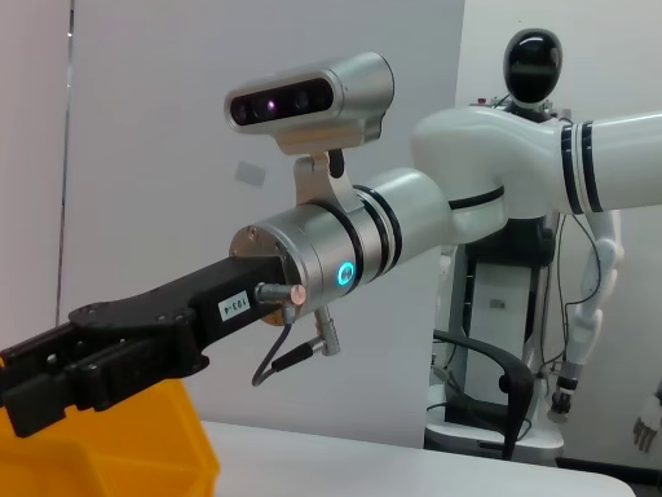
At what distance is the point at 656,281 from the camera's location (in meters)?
2.75

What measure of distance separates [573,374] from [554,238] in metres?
0.40

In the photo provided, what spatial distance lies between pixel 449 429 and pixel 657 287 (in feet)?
3.13

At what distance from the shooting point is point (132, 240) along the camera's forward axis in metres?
0.83

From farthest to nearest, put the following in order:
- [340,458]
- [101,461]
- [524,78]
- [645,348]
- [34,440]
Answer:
1. [645,348]
2. [524,78]
3. [340,458]
4. [101,461]
5. [34,440]

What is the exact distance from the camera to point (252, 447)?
2.524 ft

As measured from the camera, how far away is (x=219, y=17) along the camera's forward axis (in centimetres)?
80.7

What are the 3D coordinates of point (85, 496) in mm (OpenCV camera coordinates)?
(-129, 131, 421)

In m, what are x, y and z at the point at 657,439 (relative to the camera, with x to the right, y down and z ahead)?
(1.140, 0.667, 2.769)

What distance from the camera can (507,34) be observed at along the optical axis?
8.683ft

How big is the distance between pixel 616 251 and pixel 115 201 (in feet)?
5.67

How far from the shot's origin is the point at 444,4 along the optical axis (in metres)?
0.78

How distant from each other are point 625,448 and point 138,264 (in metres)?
2.47

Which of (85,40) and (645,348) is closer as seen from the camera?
(85,40)

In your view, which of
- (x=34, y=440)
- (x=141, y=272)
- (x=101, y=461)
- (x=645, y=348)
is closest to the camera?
(x=34, y=440)

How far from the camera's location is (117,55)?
0.82 metres

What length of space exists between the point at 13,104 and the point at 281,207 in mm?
271

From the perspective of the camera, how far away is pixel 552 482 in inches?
28.92

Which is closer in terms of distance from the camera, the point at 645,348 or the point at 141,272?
the point at 141,272

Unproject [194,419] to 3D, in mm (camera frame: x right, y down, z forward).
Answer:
(-95, 120, 552)

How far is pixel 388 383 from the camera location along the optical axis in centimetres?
81.9

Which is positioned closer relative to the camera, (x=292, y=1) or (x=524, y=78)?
(x=292, y=1)

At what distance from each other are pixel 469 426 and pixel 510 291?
435 mm
